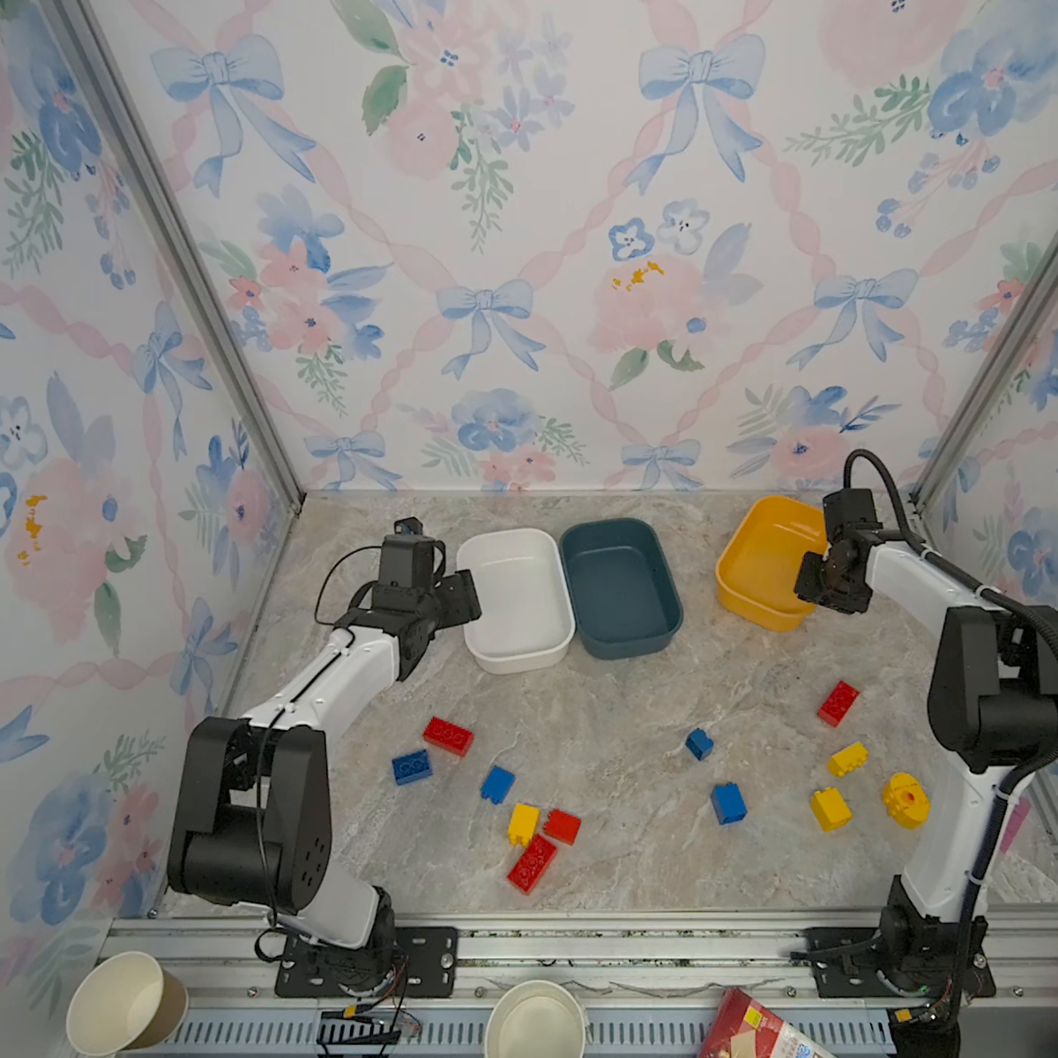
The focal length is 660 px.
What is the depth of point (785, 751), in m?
0.922
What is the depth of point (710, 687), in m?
0.986
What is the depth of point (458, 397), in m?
1.104
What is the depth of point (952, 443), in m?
1.145
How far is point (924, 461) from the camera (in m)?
1.212
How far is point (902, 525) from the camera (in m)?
0.741
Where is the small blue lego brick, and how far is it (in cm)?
(700, 745), 89.6 cm
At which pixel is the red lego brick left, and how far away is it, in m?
(447, 734), 0.911 m
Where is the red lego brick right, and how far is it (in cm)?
(837, 706), 94.3 cm
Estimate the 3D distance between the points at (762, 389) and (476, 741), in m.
0.728
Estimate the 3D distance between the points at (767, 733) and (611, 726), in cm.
22.3
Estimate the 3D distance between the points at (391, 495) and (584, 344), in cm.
47.2
